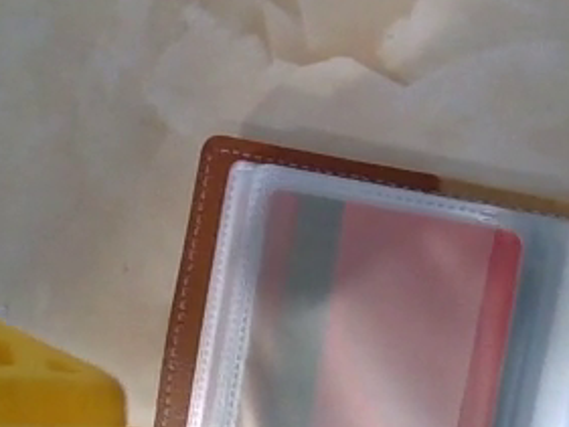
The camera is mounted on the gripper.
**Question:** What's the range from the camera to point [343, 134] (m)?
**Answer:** 0.179

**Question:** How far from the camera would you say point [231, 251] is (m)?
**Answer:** 0.187

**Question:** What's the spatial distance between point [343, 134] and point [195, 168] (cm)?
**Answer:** 4.1

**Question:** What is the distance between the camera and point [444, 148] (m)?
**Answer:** 0.167

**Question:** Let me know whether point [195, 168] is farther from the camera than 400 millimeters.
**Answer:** no

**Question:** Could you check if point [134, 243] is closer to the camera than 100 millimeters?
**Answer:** no

